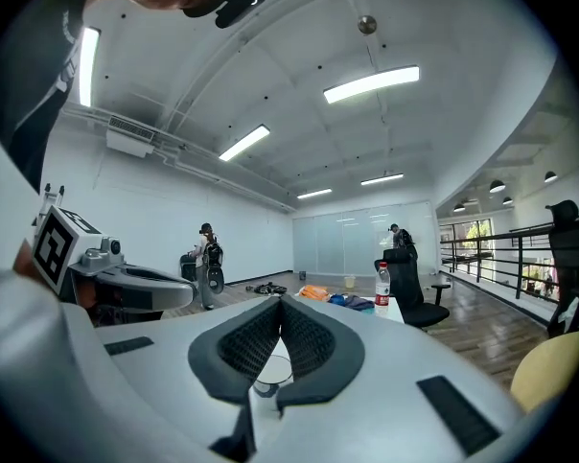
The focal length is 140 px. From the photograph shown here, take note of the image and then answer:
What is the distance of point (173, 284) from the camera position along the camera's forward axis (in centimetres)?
12.2

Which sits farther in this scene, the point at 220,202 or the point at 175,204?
the point at 220,202

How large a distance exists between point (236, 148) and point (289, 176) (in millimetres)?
3335

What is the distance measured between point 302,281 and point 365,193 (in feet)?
13.007

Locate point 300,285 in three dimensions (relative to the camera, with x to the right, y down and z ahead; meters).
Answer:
(0.327, 1.565, 4.097)

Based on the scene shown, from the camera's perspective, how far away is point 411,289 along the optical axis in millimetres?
1315

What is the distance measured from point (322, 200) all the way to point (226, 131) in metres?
4.391

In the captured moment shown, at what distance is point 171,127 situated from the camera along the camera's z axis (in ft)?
6.943

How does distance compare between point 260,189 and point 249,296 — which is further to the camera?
point 260,189

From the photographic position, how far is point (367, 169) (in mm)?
4485

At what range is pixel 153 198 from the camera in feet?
7.974

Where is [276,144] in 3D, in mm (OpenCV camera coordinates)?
(-333, -2359, 3526)

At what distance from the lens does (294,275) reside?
558.4cm

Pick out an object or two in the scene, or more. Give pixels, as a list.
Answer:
- cup (269,372)
- water bottle (382,283)

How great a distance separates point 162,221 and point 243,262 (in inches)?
101.44

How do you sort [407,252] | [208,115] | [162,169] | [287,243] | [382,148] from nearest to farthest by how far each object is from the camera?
[407,252]
[208,115]
[162,169]
[382,148]
[287,243]

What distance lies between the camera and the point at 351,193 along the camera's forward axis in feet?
17.630

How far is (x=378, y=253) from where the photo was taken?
461.7 cm
